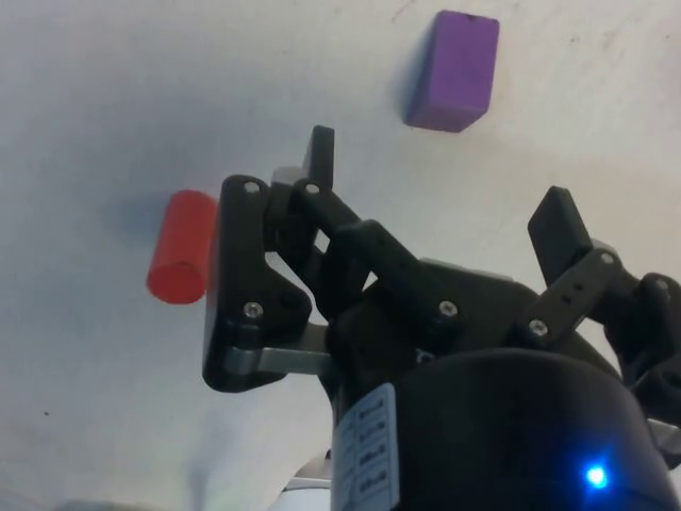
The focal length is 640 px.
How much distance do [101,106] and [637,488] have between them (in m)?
0.290

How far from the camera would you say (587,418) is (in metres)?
0.112

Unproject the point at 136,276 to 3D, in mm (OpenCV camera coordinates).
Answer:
(-124, 6, 392)

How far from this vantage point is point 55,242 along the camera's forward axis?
1.221 ft

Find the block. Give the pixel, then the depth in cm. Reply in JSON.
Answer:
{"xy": [454, 70], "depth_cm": 28.8}

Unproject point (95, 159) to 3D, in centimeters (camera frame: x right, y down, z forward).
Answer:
(-12.7, -5.6, 33.6)

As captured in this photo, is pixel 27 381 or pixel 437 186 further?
pixel 27 381

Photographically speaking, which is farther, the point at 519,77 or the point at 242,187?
the point at 519,77

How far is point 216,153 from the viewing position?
1.100ft

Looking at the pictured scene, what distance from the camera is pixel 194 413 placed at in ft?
1.600

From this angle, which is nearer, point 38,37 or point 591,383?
point 591,383

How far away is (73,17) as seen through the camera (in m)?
0.287

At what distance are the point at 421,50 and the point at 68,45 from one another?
16.1cm

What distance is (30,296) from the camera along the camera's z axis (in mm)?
401

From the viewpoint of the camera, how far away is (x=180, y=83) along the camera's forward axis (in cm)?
30.9

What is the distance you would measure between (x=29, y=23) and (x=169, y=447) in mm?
340

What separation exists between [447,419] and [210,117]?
9.76 inches

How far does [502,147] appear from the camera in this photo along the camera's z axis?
33.8 cm
